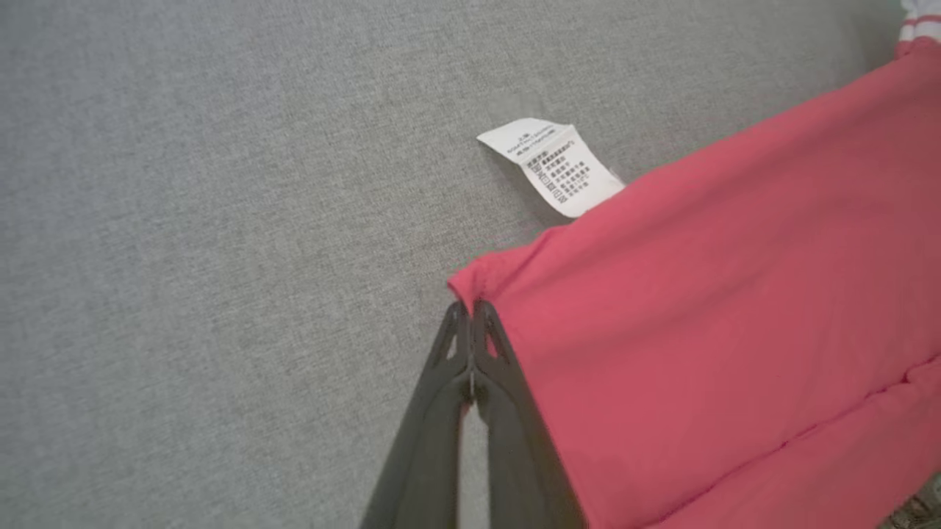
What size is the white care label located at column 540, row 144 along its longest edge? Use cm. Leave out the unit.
5.2
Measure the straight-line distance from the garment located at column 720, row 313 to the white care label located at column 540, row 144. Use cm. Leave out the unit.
11.4
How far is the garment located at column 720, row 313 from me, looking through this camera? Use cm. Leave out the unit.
16.4
